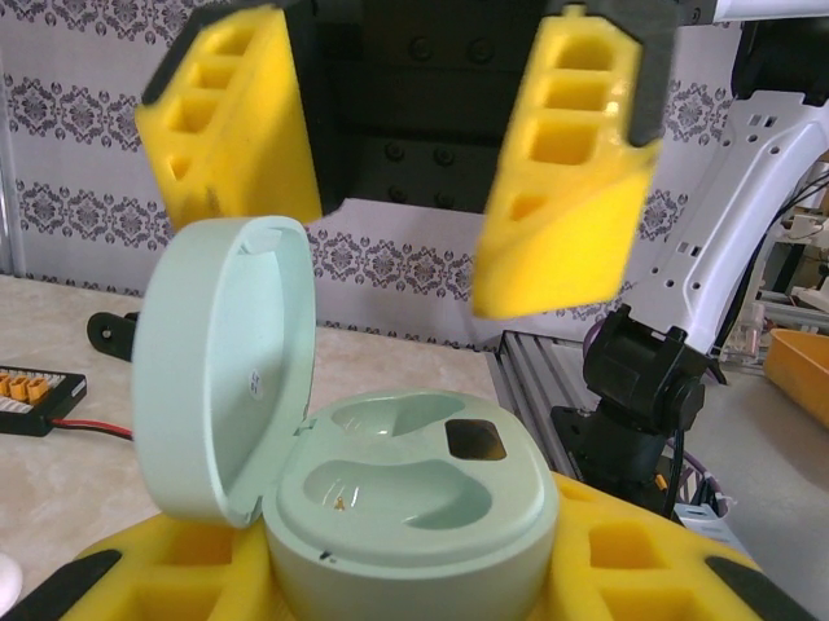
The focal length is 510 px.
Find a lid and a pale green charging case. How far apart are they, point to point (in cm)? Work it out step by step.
Lid: at (237, 352), depth: about 7.5 cm
Pale green charging case: at (407, 503), depth: about 6.8 cm
Gap across the image: about 3.2 cm
Depth gap = 7.5 - 6.8 = 0.7 cm
Distance = sqrt(gap across the image^2 + depth gap^2) = sqrt(3.2^2 + 0.7^2) = 3.3 cm
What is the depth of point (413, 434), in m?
0.082
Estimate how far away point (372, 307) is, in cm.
74.7
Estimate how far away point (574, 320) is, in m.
0.746
